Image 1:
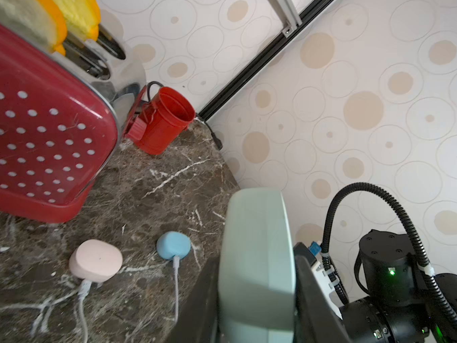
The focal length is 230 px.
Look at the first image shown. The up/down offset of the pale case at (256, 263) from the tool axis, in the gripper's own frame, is 0.6 inches up.
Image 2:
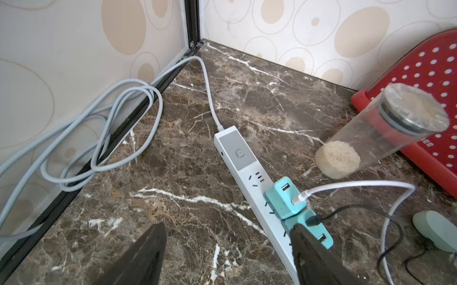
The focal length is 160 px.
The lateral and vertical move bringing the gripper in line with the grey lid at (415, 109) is 8.3 inches to the right and 1.5 inches up.
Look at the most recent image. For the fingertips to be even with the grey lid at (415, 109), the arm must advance 4.4 inches.
